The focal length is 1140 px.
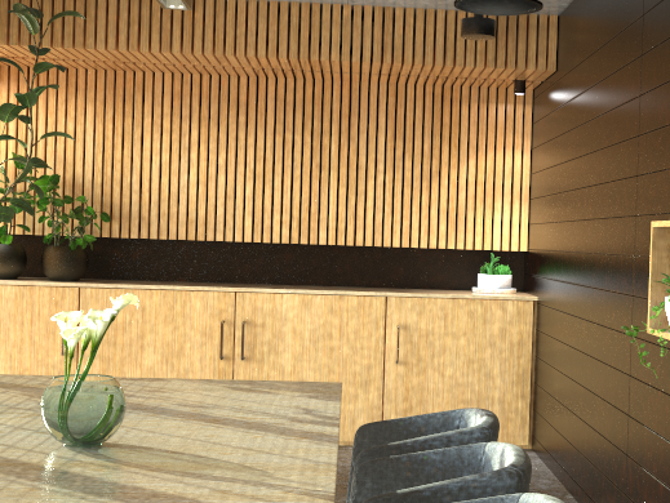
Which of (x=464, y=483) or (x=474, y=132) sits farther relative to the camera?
(x=474, y=132)

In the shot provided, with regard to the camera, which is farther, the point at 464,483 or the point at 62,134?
the point at 62,134

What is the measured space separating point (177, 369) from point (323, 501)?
20.2 ft

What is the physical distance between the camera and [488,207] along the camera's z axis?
9957mm

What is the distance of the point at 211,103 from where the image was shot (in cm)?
998

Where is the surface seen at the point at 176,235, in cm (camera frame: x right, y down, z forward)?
(-135, -14, 1000)

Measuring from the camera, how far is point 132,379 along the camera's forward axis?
19.9 feet

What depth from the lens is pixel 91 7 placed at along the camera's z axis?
8.85 meters

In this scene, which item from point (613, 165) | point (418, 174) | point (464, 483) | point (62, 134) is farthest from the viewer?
point (418, 174)

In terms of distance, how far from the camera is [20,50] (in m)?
9.12

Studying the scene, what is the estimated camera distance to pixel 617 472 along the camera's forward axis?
6.37m

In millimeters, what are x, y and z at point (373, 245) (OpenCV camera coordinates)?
(346, -51, 10174)

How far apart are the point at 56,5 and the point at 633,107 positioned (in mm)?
4655

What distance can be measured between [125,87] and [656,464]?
6.08 metres

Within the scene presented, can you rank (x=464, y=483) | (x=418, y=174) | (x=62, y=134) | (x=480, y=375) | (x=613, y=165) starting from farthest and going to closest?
(x=418, y=174) → (x=480, y=375) → (x=62, y=134) → (x=613, y=165) → (x=464, y=483)

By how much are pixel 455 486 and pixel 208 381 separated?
2457 mm

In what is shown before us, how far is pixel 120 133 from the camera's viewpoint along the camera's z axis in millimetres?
9998

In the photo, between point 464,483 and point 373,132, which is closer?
point 464,483

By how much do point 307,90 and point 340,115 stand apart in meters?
0.39

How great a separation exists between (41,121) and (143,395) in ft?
16.7

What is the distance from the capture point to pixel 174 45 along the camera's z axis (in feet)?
29.0

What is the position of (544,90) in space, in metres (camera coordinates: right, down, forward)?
(1.73, -1.33, 9.38)

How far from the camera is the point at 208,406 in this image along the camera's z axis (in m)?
5.17
